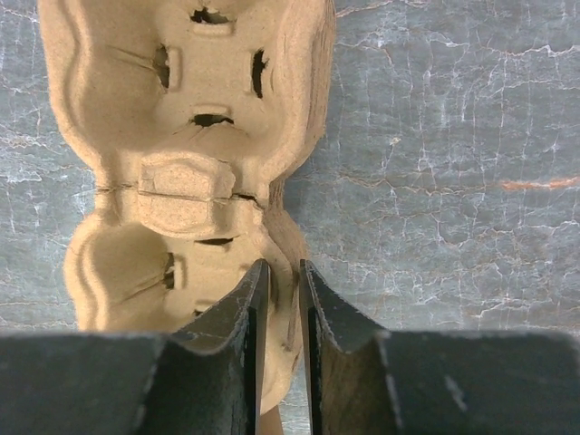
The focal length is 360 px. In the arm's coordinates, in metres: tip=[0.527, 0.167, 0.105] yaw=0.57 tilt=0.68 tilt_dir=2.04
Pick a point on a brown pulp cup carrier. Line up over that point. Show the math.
Brown pulp cup carrier: at (190, 101)
Where the gripper would land: (283, 267)
Error right in the picture ≈ -0.038 m
Error up in the picture ≈ 0.070 m
Picture right, in the arm's axes = (cos(yaw), sin(yaw)) = (cos(0.57), sin(0.57)) = (0.842, 0.540)
Picture up, in the arm's axes = (-sin(yaw), cos(yaw)) = (-0.540, 0.842)
Move = error right · picture right + error up · picture up = -0.038 · (0.842, 0.540) + 0.070 · (-0.540, 0.842) = (-0.070, 0.038) m
Goal = tip + move = (0.527, 0.167) + (-0.070, 0.038) = (0.457, 0.205) m
Distance to move = √((-0.070)² + 0.038²) = 0.080 m
Lined up before moving (within 0.02 m)? 0.080 ≥ 0.02, so no
